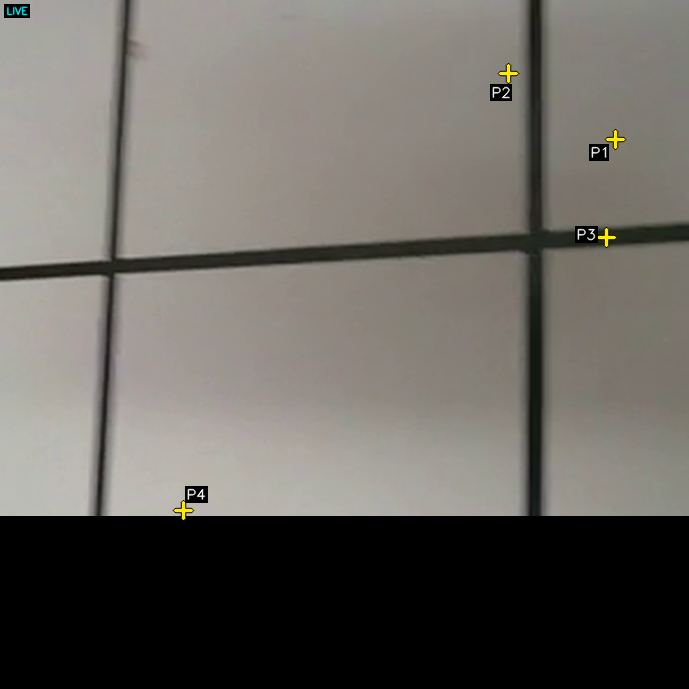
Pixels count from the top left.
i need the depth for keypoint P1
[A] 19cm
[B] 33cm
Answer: A
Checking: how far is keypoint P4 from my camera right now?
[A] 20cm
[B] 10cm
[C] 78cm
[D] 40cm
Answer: A
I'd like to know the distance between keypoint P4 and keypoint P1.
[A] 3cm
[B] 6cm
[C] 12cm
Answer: C
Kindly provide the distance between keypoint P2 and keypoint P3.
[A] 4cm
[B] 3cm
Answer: A
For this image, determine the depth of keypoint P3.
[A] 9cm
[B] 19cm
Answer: B
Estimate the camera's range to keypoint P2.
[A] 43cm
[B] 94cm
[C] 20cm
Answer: C
